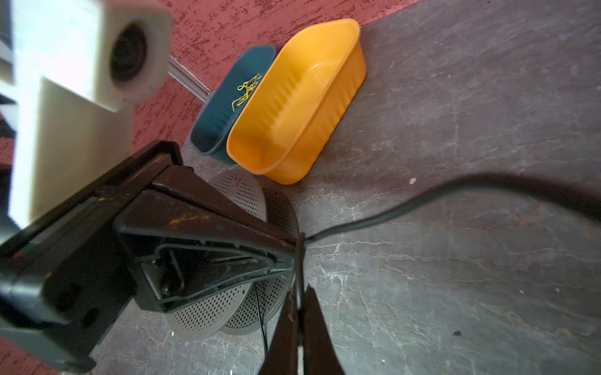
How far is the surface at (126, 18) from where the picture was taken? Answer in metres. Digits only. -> 0.063
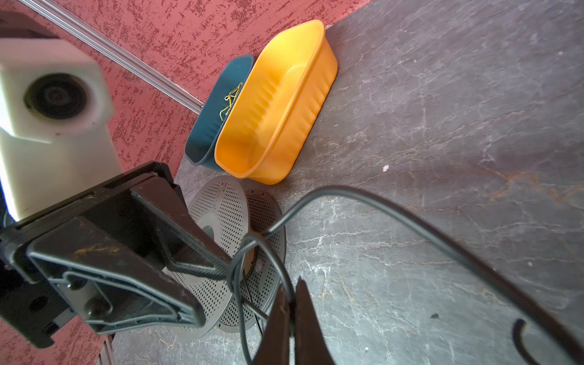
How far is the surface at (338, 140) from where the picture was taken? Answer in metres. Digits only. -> 0.279
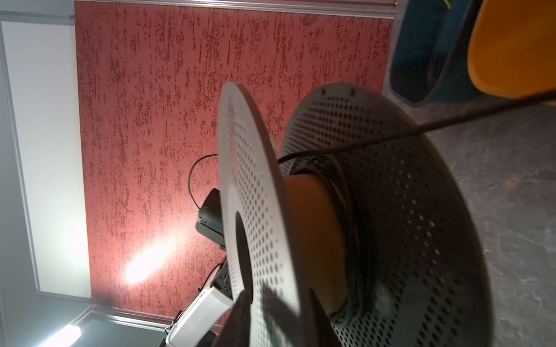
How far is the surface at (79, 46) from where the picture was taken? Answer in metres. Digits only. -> 0.679
